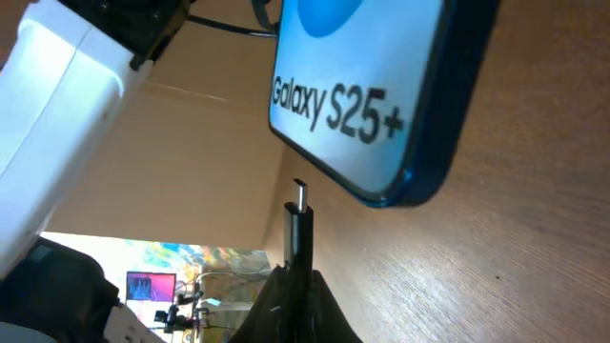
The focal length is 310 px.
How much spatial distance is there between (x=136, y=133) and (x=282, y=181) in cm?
36.9

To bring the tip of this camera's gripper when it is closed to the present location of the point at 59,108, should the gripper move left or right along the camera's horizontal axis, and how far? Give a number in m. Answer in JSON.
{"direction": "left", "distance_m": 0.138}

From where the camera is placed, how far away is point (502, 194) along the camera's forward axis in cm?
25.0

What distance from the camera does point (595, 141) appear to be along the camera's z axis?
19.8 centimetres

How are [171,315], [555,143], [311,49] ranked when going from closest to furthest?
[311,49] → [555,143] → [171,315]

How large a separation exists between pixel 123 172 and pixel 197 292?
1.474m

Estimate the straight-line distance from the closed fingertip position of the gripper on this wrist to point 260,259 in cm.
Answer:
234.7

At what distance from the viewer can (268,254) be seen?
827 millimetres

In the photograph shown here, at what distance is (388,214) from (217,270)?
2060 millimetres

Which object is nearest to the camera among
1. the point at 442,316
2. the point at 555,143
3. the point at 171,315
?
the point at 555,143

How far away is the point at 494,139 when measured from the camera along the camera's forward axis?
264mm

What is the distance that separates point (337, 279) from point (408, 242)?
0.169m

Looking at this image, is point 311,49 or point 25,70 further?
point 25,70

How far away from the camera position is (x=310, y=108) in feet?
0.236

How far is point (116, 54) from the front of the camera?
0.171 m

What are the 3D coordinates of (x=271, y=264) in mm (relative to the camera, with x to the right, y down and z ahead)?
(-80, 243, 798)

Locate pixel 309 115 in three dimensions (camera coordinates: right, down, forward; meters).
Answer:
(0.002, -0.013, 0.072)

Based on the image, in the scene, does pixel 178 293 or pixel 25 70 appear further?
pixel 178 293

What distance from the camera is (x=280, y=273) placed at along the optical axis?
87 mm

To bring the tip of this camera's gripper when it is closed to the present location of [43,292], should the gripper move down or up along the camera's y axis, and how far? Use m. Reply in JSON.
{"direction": "down", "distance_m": 0.055}

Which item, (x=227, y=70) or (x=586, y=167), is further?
(x=227, y=70)

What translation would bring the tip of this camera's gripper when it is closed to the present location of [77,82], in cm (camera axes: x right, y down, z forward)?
(-12.6, -8.4, 7.7)

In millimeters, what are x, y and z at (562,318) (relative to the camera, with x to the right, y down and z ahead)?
(170, 97, 200)

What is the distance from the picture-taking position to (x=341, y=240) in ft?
1.575

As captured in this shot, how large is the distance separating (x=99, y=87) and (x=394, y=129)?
0.188m

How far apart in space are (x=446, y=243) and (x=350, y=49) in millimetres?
285

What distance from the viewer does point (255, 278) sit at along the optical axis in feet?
7.611
